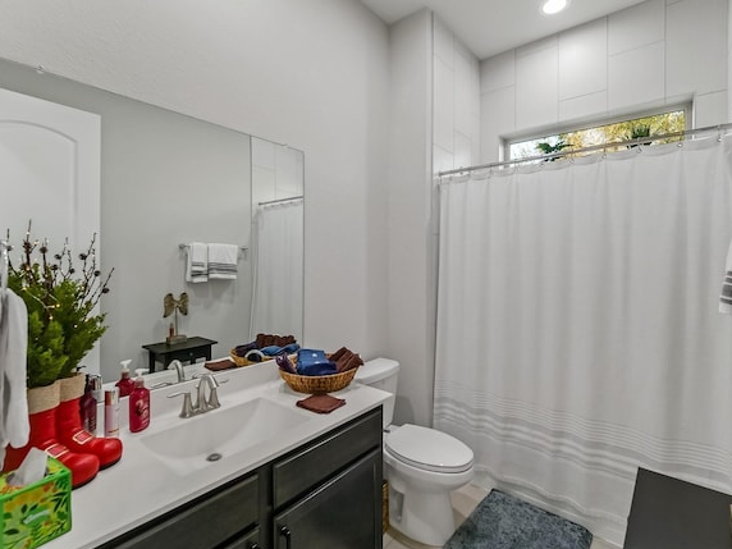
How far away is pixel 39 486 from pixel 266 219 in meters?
1.25

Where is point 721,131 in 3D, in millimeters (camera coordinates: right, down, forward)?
(1694, -685, 1805)

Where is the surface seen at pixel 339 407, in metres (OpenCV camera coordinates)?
(-0.10, 0.52, 1.53)

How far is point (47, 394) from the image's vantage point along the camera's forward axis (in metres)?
0.98

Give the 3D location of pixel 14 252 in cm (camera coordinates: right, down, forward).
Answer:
(-101, -6, 112)

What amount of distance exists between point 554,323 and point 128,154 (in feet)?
6.98

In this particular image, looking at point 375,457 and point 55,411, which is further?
point 375,457

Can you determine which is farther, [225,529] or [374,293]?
[374,293]

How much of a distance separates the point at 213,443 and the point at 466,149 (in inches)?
97.8

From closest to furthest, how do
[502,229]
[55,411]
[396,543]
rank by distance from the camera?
[55,411]
[396,543]
[502,229]

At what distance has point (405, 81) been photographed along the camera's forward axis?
250cm

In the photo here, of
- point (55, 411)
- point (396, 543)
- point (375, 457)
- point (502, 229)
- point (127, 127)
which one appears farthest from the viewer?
point (502, 229)

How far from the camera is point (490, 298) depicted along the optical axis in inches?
91.0

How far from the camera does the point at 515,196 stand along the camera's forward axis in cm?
223

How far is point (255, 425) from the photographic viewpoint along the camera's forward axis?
1.55 m

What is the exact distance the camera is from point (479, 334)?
235cm

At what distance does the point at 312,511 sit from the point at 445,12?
2783 mm

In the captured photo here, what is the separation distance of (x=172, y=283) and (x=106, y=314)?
9.7 inches

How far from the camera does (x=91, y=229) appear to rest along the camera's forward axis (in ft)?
4.20

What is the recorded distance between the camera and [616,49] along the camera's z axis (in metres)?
2.42

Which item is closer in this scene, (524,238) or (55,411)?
(55,411)

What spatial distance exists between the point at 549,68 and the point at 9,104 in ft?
9.69

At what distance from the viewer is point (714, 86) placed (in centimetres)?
211
